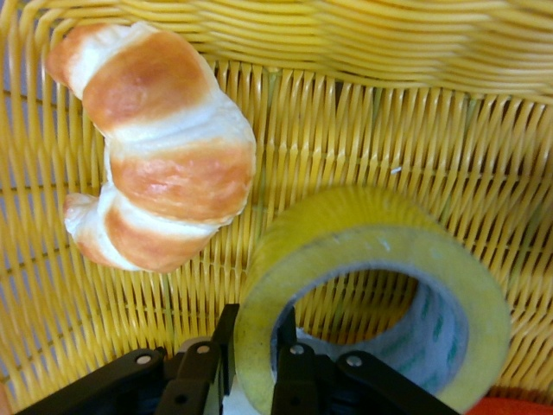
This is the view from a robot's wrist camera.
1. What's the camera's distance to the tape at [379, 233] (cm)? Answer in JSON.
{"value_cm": 11.1}
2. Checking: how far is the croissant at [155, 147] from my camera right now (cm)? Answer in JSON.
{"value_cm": 10.9}
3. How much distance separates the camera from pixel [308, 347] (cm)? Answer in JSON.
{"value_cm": 11.9}
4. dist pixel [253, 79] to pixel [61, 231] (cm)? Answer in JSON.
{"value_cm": 11.5}
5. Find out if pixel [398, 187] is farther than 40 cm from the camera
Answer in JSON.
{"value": false}
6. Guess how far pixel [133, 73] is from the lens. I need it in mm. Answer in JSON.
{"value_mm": 106}
